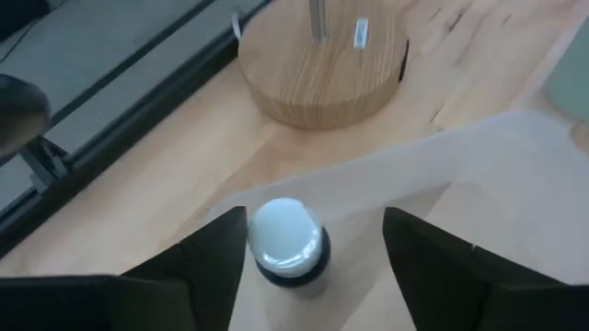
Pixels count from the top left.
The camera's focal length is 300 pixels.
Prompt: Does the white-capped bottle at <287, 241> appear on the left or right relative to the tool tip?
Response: For the white-capped bottle at <287, 241>, it's left.

